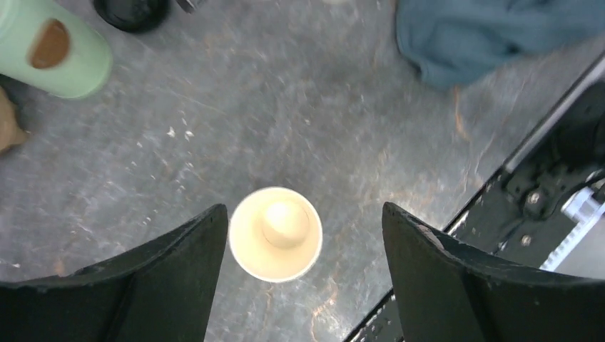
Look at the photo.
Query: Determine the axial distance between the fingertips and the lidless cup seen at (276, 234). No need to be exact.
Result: 0.10 metres.
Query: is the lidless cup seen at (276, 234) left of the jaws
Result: Yes.
